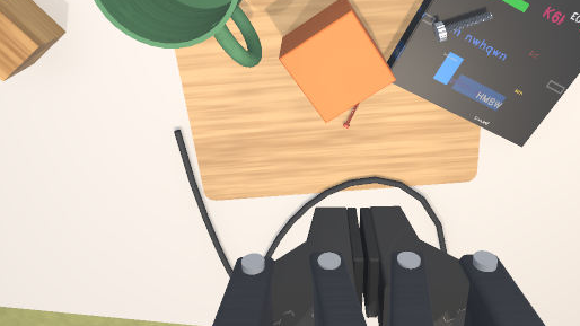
gripper tip distance to the cube at column 9, row 34 (cm): 31.6
the point at column 398, row 80 lateral offset from jaws (cm): right 5.6
the block at column 335, row 60 vs the bolt at column 346, row 124 gripper proximity: block
side shift to align with the bolt at column 458, row 25 (cm): right 9.5
the point at column 248, row 205 separation from fingertips (cm): 33.0
the point at column 161, row 235 offset left or right of the fingertips (cm): left 15.7
